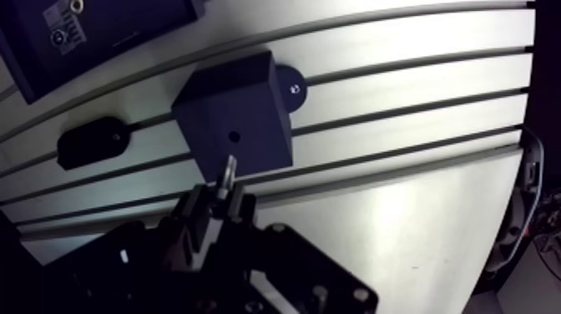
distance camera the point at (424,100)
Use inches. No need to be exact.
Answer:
11 inches
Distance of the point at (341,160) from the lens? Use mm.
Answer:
346 millimetres
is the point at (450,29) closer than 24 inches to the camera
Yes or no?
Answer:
yes
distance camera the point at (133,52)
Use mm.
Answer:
260 millimetres
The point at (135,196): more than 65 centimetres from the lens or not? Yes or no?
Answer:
no
